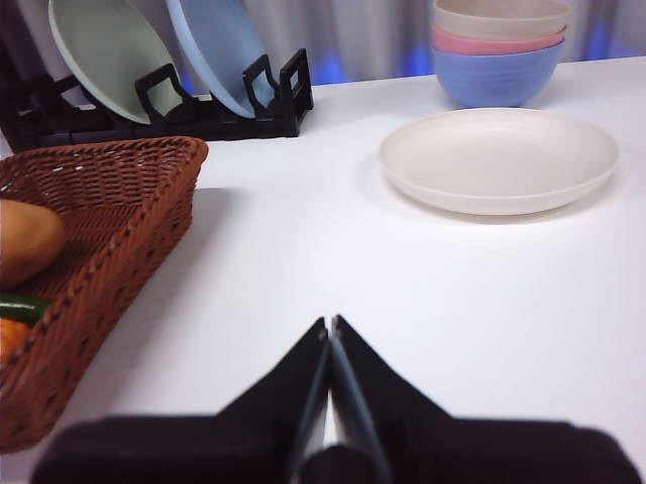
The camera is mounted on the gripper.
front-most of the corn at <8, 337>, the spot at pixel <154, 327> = the corn at <8, 337>
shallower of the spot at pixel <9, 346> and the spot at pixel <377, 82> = the spot at pixel <9, 346>
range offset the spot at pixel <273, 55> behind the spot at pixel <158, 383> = 48.9 centimetres
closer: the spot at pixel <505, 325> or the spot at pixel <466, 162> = the spot at pixel <505, 325>
